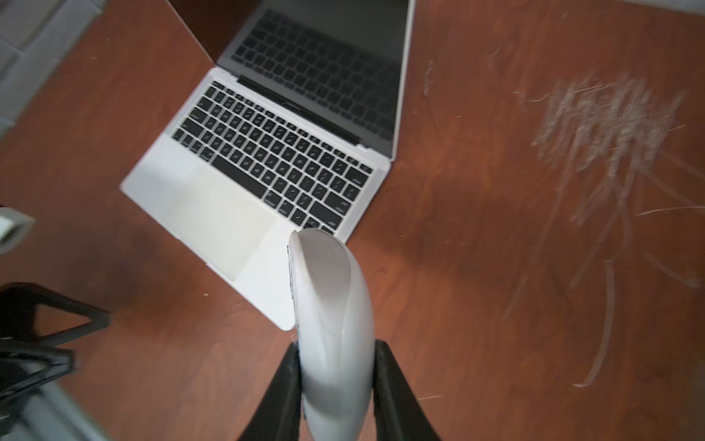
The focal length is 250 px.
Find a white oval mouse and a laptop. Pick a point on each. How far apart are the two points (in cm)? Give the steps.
White oval mouse: at (321, 309), depth ≈ 7.9 cm
Laptop: at (270, 158), depth ≈ 32.6 cm
Offset in the image plane ≈ 13.2 cm
Depth offset = 32.6 - 7.9 = 24.7 cm
Distance = √(offset in the image plane² + depth offset²) = √(13.2² + 24.7²) = 28.0 cm
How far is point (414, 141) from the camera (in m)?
0.309
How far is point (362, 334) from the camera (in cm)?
8.1
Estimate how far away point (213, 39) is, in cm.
33.0
